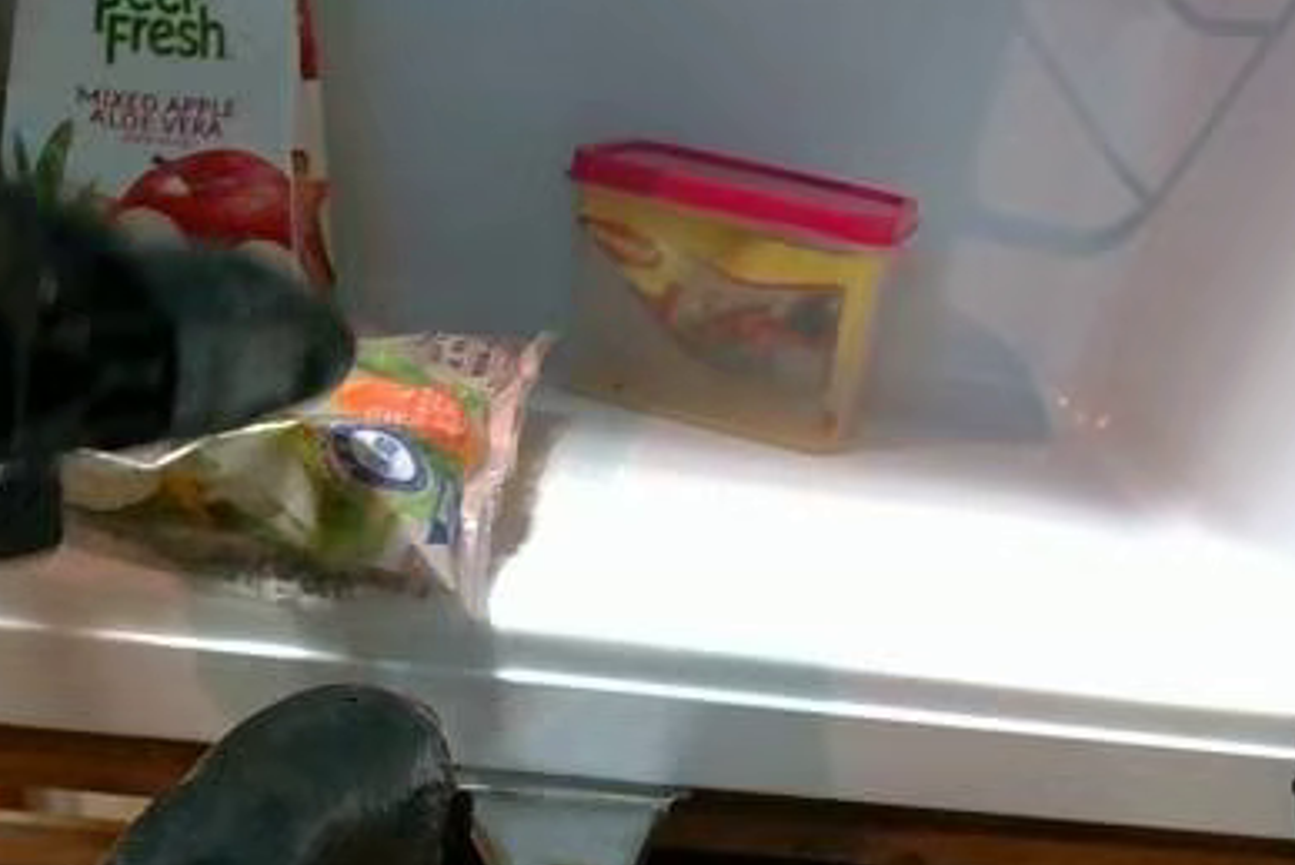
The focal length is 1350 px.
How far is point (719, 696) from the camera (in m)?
0.276
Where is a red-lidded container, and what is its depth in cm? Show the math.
Location: (729, 272)
Edge pixels: (577, 257), (873, 326)
Apparent size = sqrt((873 - 577)^2 + (326 - 257)^2) = 304 px
Real size: about 8.7 cm
Depth = focal length * real size / apparent size = 1350 * 8.7 / 304 = 38.6 cm
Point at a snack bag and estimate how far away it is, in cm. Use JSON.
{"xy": [165, 105], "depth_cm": 34.1}
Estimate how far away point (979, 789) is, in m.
0.291
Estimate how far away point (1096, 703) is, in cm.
29.0
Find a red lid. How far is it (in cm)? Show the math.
Location: (735, 188)
Edge pixels: (574, 154), (913, 226)
Apparent size = sqrt((913 - 574)^2 + (226 - 154)^2) = 347 px
Real size: about 9.7 cm
Depth = focal length * real size / apparent size = 1350 * 9.7 / 347 = 37.7 cm
